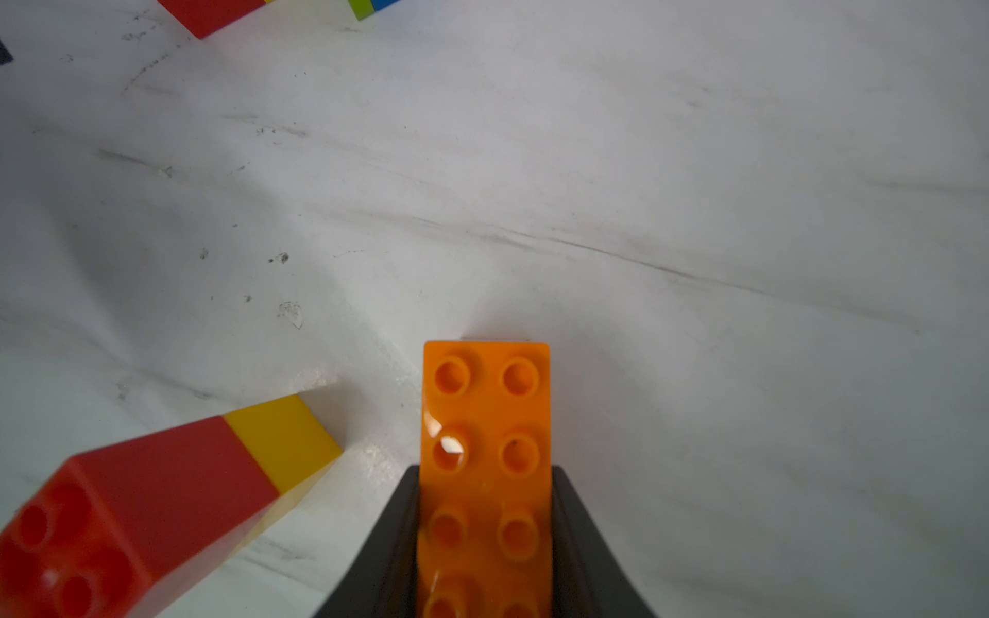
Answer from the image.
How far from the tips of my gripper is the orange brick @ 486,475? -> About 2.1cm straight-line.
